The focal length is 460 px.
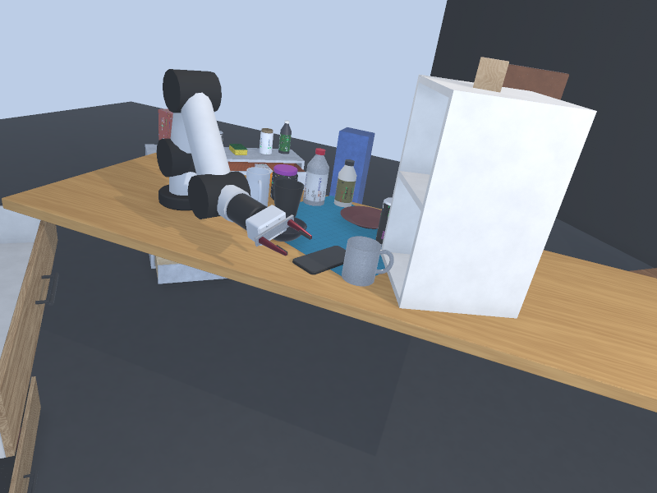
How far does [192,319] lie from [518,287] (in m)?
1.713

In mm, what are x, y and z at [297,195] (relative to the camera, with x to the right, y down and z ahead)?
(-87, -144, 1290)

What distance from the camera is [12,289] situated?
1161mm

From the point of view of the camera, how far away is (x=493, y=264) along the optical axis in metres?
0.938

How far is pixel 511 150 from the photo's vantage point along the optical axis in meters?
0.833

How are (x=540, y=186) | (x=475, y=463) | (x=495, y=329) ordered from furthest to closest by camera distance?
(x=475, y=463) > (x=495, y=329) > (x=540, y=186)

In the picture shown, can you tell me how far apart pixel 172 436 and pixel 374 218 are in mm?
1067

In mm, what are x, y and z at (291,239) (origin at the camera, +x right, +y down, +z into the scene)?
(-94, -18, 1159)

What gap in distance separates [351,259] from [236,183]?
0.317 meters

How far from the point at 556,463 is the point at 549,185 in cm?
140.7

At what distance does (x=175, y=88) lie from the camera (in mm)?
1100

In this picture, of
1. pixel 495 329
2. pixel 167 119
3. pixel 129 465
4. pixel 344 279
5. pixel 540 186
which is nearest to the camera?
pixel 540 186

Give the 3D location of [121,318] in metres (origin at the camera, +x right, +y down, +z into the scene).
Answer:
(-0.994, 0.344, 2.201)

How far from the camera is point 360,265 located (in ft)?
3.307

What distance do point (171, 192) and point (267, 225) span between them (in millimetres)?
458

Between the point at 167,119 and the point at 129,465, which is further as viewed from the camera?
the point at 167,119

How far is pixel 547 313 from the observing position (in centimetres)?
104.1

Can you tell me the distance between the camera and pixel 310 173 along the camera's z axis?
140.5 centimetres

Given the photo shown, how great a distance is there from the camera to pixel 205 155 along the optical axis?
41.92 inches

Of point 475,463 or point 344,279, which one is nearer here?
point 344,279

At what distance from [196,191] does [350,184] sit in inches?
21.38

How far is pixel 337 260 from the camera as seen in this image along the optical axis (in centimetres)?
111.2

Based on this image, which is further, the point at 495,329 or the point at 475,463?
the point at 475,463
